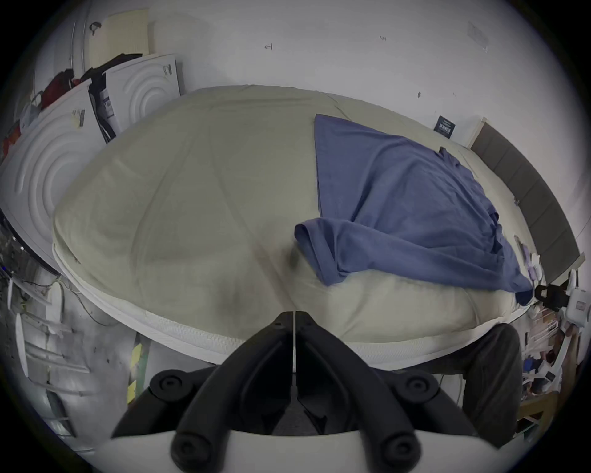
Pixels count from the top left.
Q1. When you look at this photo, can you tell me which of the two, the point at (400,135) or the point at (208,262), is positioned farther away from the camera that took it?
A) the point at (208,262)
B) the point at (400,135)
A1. B

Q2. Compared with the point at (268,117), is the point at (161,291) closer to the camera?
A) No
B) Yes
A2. B

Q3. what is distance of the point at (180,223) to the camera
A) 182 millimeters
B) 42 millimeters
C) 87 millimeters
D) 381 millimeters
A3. A

